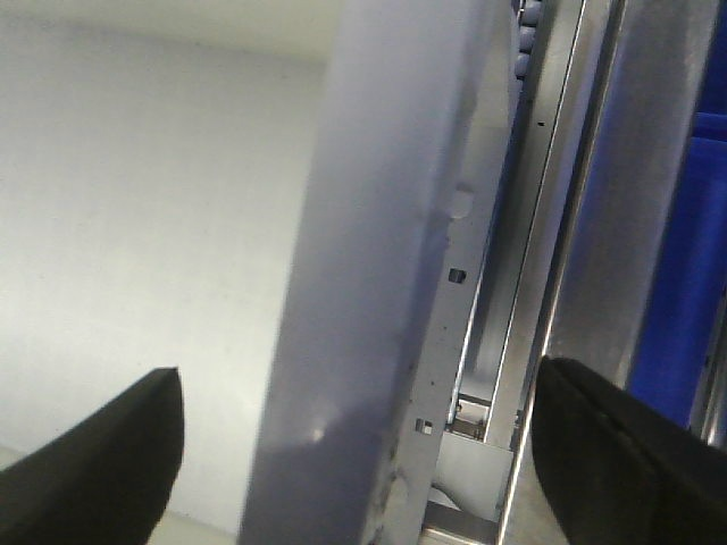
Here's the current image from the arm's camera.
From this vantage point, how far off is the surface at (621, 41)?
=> about 248 millimeters
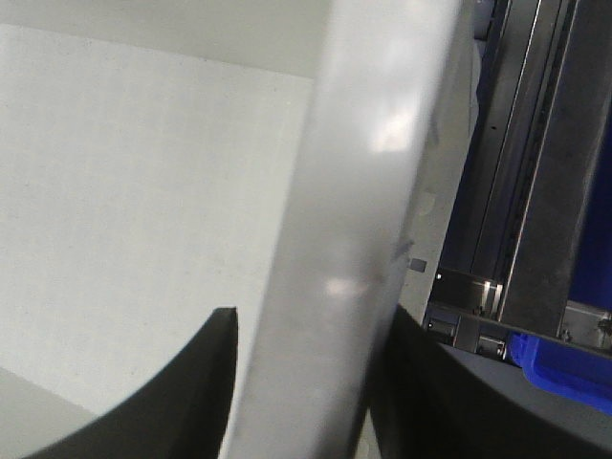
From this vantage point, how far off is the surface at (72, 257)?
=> about 340 millimeters
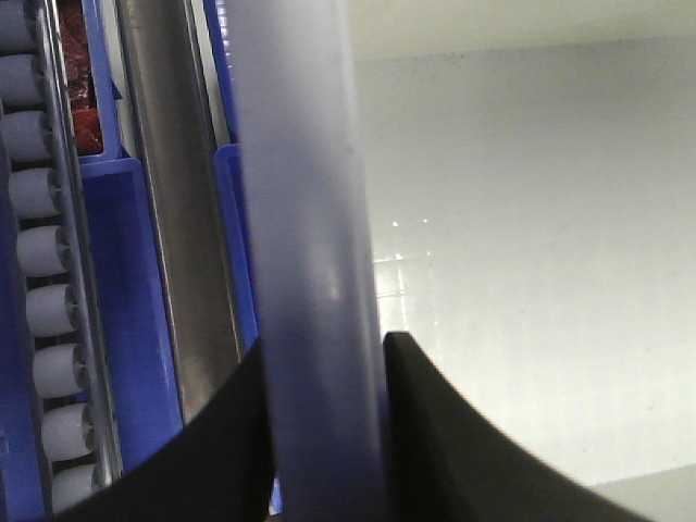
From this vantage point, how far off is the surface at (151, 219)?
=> about 304 millimeters
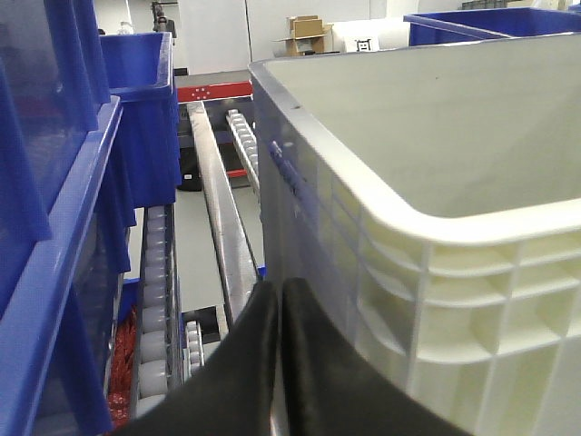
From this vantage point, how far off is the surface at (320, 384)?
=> about 72 millimeters
